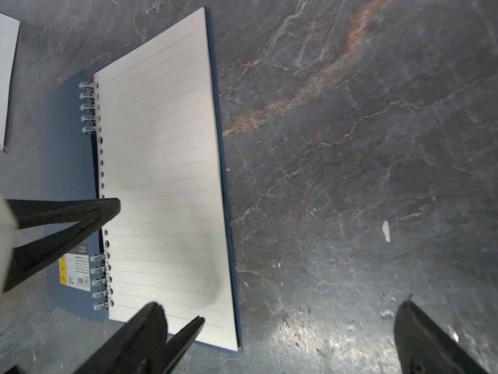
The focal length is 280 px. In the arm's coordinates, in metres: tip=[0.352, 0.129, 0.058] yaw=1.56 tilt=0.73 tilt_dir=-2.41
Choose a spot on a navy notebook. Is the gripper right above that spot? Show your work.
Navy notebook: at (70, 169)
Where the gripper would land: (333, 272)
Error right in the picture ≈ -0.289 m
Error up in the picture ≈ 0.048 m
Picture right, in the arm's axes = (cos(yaw), sin(yaw)) = (cos(1.56), sin(1.56)) = (0.011, 1.000)
Picture up, in the arm's axes = (-sin(yaw), cos(yaw)) = (-1.000, 0.011)
Move = error right · picture right + error up · picture up = -0.289 · (0.011, 1.000) + 0.048 · (-1.000, 0.011) = (-0.051, -0.288) m
Goal = tip + move = (0.352, 0.129) + (-0.051, -0.288) = (0.301, -0.159) m
Distance to move = √((-0.051)² + (-0.288)²) = 0.292 m
Lined up (within 0.02 m)? 0.292 ≥ 0.02, so no
